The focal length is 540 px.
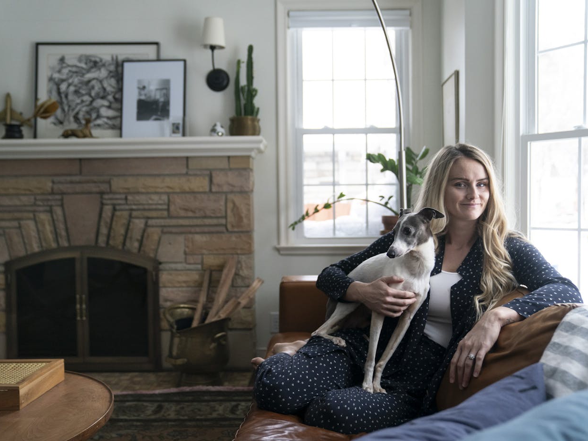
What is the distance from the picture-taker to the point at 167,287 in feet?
11.0

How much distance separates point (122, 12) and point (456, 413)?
343 cm

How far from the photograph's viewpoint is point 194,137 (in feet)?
10.8

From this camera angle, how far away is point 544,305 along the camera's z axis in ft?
4.64

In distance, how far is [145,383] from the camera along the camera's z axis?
3.17m

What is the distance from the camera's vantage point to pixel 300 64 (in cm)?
360

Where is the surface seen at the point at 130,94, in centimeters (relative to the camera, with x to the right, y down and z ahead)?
(-104, -80, 348)

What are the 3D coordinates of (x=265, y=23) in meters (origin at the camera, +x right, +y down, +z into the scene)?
(-0.18, -1.27, 3.50)

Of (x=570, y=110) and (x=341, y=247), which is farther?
(x=341, y=247)

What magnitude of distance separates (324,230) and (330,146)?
564mm

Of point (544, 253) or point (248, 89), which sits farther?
point (248, 89)

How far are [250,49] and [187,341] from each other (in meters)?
1.80

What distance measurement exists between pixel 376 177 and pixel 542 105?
1.24 m

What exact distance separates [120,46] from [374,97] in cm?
169

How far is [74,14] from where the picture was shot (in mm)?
3539

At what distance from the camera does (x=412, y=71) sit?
3523 mm

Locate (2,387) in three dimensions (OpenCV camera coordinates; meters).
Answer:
(-0.84, 0.48, 1.58)

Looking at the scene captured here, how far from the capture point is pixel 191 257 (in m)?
3.36

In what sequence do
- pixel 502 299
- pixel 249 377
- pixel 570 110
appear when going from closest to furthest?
1. pixel 502 299
2. pixel 570 110
3. pixel 249 377

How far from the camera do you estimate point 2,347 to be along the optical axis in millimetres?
3458

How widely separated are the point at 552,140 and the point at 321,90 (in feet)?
5.23

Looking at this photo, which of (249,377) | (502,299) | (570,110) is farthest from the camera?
(249,377)

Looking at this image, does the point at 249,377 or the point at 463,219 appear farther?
the point at 249,377
